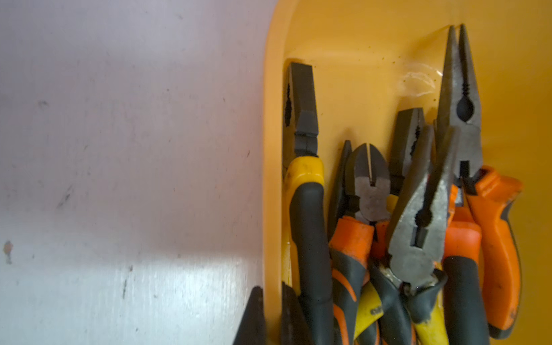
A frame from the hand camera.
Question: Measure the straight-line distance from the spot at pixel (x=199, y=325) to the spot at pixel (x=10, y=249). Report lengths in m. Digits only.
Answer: 0.103

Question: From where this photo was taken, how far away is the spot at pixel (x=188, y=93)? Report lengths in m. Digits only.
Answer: 0.122

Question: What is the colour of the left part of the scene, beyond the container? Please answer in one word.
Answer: Grey

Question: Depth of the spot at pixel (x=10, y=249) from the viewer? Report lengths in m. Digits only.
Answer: 0.108

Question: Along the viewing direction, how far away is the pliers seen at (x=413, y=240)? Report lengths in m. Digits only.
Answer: 0.119

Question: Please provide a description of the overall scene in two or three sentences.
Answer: A yellow container holding several hand tools with metal jaws and coloured handles rests on the right side of a pale, lightly scuffed surface. The handles are mainly orange, black and yellow. Dark tips, apparently belonging to the gripper, are visible at the bottom edge of the view.

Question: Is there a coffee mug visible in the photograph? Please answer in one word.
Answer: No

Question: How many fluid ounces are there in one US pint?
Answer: There are 16 US fluid ounces in one US pint.

